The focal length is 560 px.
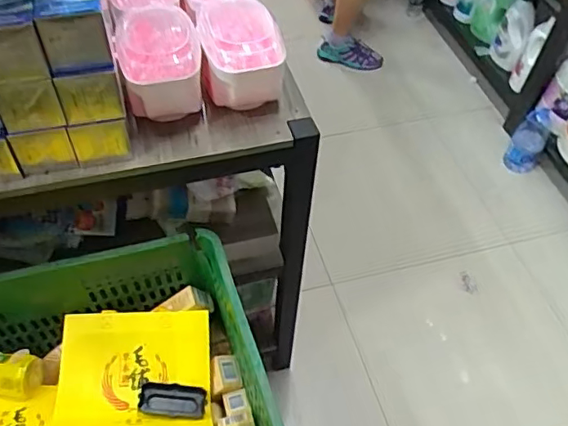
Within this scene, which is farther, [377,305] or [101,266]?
[377,305]

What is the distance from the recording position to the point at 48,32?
0.62 metres

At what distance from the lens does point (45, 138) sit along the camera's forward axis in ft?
2.35

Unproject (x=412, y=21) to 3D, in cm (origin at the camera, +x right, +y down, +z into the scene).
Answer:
(53.6, -80.0, 235.3)

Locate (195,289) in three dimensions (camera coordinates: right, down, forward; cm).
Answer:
(-15.9, 13.8, 99.9)

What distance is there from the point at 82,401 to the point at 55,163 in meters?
0.41

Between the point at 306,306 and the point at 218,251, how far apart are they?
713 millimetres

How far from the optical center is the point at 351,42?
2153 millimetres

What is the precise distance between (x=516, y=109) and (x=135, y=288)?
1632mm

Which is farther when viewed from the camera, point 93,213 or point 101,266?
point 93,213

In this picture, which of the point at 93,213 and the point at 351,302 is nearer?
the point at 93,213

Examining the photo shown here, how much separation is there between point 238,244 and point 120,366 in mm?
316

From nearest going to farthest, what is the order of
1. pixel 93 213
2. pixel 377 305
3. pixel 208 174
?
pixel 208 174
pixel 93 213
pixel 377 305

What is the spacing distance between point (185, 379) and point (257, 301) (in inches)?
13.19

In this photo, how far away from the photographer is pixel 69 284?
909 millimetres

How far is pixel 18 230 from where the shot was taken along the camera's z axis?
0.98m

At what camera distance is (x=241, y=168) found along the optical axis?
0.84 m

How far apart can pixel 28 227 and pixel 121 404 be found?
0.36 m

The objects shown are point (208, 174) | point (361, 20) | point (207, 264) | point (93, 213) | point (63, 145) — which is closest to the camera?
point (63, 145)

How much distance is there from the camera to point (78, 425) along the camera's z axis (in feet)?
2.90

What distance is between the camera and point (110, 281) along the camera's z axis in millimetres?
929

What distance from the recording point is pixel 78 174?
0.77m

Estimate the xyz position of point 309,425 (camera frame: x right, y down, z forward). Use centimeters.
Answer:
(6.3, 53.4, 140.8)
